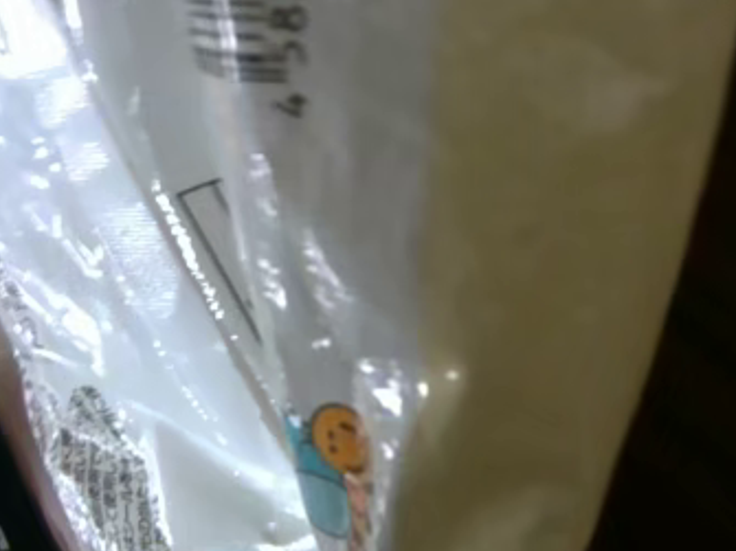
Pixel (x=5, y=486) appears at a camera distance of 40.6 cm.
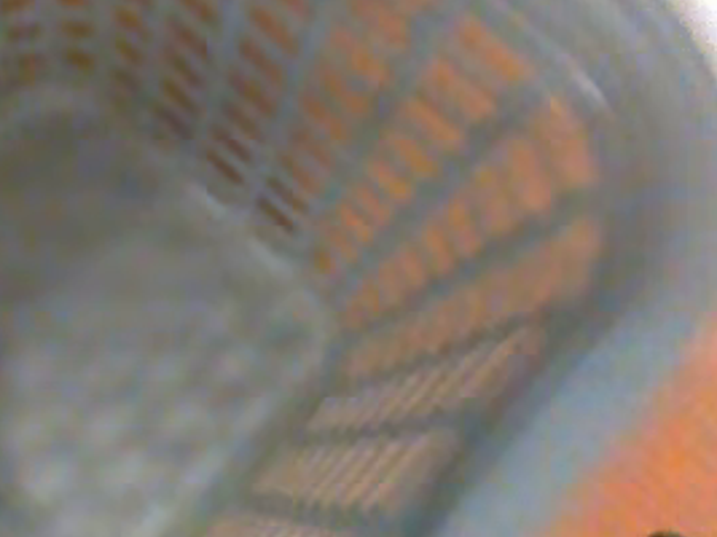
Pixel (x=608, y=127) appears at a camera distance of 23.5 cm.
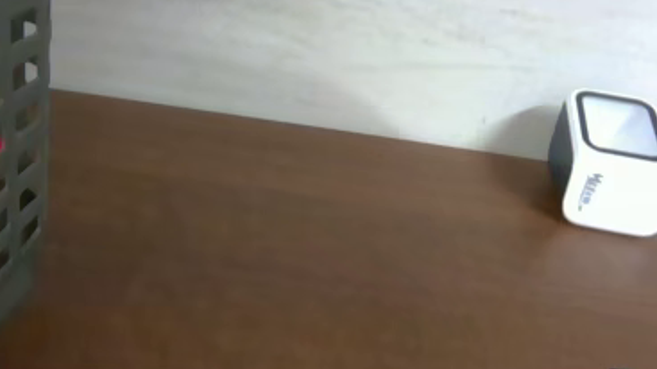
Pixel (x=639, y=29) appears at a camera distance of 56.7 cm.
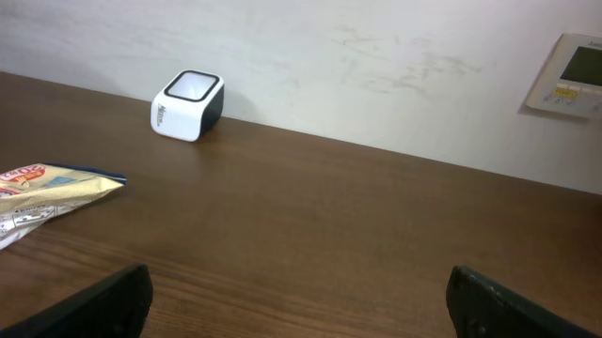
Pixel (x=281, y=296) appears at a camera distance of 28.3 cm.
